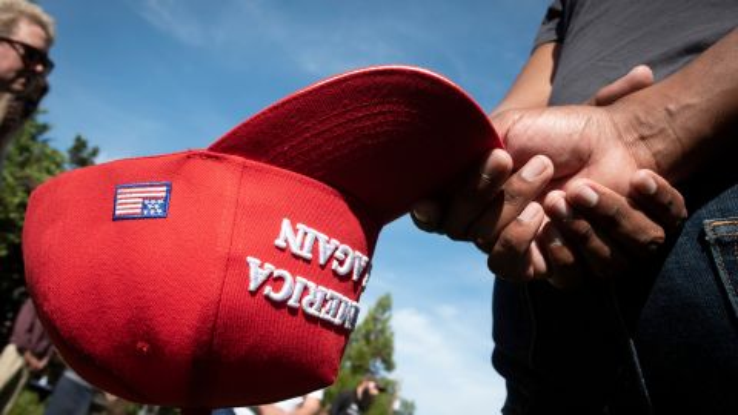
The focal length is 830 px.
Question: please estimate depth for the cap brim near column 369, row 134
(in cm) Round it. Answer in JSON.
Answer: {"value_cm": 45}

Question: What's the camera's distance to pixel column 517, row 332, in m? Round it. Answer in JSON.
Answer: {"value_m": 0.57}

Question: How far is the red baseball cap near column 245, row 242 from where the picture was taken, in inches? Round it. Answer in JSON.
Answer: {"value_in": 16}

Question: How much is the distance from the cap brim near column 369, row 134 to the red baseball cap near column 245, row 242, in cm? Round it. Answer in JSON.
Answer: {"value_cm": 9}

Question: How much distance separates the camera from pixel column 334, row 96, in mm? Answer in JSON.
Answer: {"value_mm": 433}

